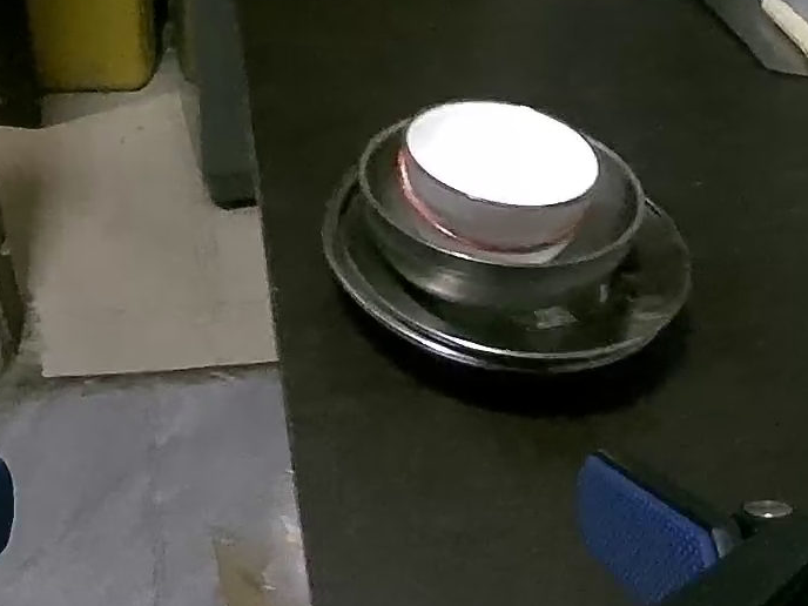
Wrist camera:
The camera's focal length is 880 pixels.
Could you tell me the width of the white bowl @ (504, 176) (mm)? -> 83 mm
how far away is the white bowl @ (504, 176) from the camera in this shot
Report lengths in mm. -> 364 mm
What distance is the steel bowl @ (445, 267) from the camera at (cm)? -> 36.0 cm
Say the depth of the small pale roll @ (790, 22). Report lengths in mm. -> 660 mm
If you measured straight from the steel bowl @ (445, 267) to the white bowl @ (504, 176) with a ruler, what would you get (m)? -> 0.046 m
